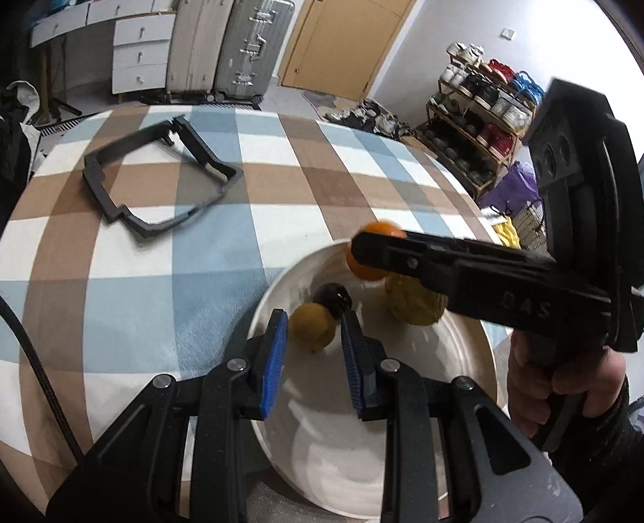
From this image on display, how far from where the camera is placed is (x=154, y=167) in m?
0.19

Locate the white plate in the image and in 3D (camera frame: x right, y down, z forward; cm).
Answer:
(464, 353), at (12.6, 8.2, 18.5)

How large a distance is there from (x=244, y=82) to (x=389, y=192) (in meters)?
1.41

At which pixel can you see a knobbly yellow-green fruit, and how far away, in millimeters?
(415, 306), 159 millimeters

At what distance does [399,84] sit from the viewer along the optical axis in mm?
1810

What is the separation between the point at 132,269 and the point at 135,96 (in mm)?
1624

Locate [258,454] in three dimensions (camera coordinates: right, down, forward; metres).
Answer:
(-0.033, 0.106, 0.103)

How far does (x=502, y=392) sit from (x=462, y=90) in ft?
5.25

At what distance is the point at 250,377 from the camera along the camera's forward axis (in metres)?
0.07

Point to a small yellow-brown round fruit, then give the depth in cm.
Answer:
(313, 331), 13.4 cm

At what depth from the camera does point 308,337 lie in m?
0.13

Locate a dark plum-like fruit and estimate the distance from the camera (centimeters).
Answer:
(332, 298), 15.2 centimeters

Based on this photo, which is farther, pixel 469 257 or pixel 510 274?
pixel 469 257

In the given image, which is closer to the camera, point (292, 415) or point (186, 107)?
point (292, 415)

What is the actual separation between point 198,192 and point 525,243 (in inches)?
45.29

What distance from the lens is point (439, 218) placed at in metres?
0.32

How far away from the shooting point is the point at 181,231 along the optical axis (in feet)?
0.54

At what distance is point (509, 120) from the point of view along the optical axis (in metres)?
0.92

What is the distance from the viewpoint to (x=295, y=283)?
0.15m

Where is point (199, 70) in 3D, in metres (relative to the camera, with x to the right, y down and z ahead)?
(-0.695, -1.082, 0.984)

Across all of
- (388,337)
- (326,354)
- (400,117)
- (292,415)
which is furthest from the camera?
(400,117)
